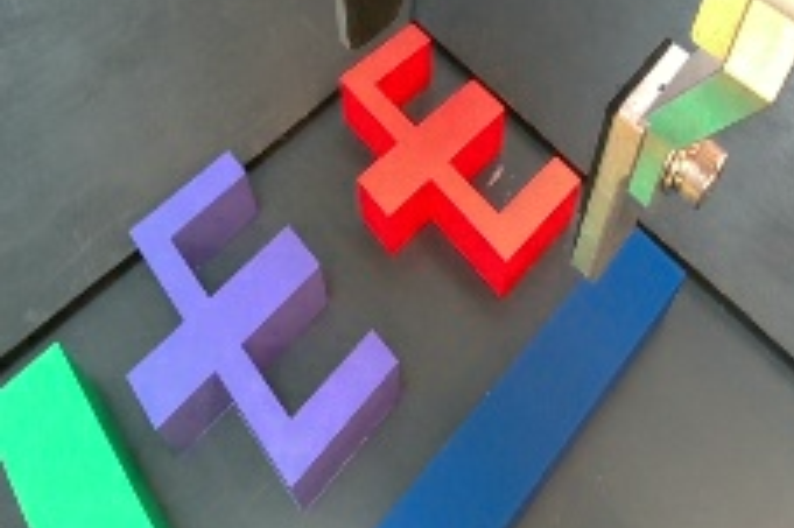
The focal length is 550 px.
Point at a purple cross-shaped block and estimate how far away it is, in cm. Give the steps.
Pixel: (211, 365)
Opposite edges: (140, 226), (338, 470)
Size in pixels = sqrt((338 - 140)**2 + (470 - 226)**2) = 314 px
True size ~ 15.7 cm
Distance = focal length * true size / size in pixels = 550 * 15.7 / 314 = 27.5 cm
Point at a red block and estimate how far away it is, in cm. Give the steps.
Pixel: (421, 176)
Opposite edges: (344, 80), (533, 261)
Size in pixels = sqrt((533 - 344)**2 + (261 - 80)**2) = 262 px
True size ~ 15.6 cm
Distance = focal length * true size / size in pixels = 550 * 15.6 / 262 = 32.7 cm
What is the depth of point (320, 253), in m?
0.343
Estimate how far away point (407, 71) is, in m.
0.391
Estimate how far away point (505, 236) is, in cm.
31.2
